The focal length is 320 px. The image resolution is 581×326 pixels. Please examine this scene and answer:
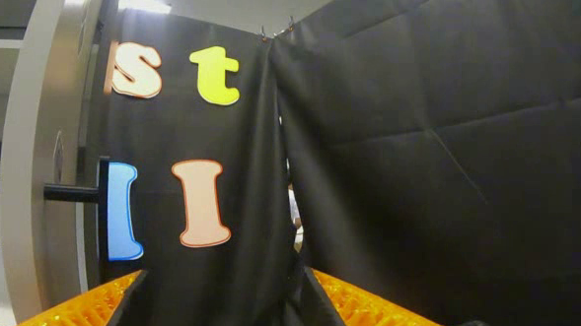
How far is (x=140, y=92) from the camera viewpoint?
80.5cm

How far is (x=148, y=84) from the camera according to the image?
2.713 ft

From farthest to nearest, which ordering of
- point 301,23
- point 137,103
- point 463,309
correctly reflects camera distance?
point 301,23 > point 137,103 > point 463,309

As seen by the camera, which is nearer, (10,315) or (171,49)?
(10,315)

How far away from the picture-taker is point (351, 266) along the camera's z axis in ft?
2.73

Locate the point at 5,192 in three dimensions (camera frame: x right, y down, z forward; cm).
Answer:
(-10.8, 1.6, 8.4)

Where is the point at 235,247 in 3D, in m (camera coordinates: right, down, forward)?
(-0.163, 0.304, 0.946)

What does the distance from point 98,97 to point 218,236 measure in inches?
27.57

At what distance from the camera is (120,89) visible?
762 mm

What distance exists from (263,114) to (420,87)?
559mm

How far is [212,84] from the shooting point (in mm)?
991

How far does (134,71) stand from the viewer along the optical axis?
0.80 m

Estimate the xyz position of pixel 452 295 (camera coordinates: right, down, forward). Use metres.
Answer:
(0.399, 0.354, 0.610)

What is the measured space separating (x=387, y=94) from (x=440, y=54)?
187 millimetres

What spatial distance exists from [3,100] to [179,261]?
657 mm

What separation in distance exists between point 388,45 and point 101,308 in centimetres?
86.9

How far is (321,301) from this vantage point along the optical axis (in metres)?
0.12

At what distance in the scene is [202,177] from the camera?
0.90 metres

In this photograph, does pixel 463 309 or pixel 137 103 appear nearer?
pixel 463 309

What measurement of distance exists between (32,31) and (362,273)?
87.9 cm

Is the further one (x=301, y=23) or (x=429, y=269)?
(x=301, y=23)

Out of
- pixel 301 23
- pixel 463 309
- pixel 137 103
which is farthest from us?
pixel 301 23

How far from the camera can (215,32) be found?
41.41 inches
